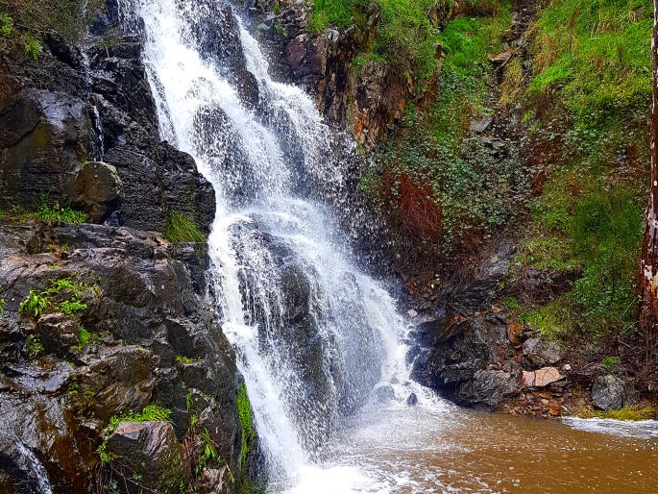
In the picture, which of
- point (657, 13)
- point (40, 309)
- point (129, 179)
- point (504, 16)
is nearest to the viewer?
point (40, 309)

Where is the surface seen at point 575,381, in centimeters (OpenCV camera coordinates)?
(458, 249, 960)

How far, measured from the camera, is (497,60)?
1696 centimetres

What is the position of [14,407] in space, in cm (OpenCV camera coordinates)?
(-235, 120, 375)

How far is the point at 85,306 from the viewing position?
4594 millimetres

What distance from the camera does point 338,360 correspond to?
9357 millimetres

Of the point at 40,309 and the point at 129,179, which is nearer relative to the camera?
the point at 40,309

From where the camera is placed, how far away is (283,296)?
28.0 feet

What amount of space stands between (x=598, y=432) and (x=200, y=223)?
724 cm

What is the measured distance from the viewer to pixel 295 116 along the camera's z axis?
43.8ft

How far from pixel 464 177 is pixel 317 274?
621 centimetres

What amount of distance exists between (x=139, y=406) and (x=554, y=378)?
7.95m

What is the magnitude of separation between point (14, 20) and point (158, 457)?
588 cm

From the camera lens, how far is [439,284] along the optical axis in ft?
40.9

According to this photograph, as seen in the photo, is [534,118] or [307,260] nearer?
[307,260]

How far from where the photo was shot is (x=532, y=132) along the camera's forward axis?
1406 cm

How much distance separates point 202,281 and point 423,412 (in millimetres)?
4876

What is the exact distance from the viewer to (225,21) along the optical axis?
13.5 m

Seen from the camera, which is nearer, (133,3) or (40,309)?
(40,309)

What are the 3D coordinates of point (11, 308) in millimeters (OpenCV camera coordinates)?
(-2734, 533, 4326)

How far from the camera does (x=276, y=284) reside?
8.55 meters

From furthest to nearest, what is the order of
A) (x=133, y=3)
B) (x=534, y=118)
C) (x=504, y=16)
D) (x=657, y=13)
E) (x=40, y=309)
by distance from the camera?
(x=504, y=16) → (x=534, y=118) → (x=133, y=3) → (x=657, y=13) → (x=40, y=309)

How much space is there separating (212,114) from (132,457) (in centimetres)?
853
